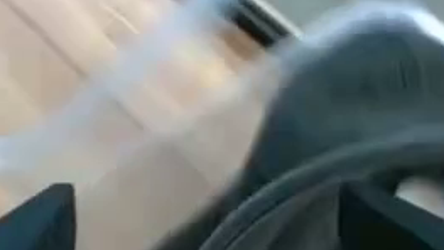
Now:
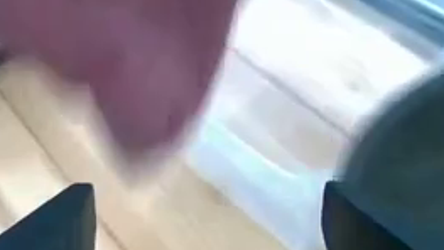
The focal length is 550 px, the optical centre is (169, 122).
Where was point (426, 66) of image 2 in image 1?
[188, 19]
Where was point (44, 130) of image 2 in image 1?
out of view
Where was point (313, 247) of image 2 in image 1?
hidden
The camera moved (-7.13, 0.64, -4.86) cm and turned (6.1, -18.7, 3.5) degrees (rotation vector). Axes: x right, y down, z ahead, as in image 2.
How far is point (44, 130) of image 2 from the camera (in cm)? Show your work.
Match in image 1: out of view, so can't triangulate
Estimated depth: about 55.6 cm
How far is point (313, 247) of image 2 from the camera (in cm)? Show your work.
Match in image 1: hidden, so can't triangulate
Estimated depth: about 43.4 cm
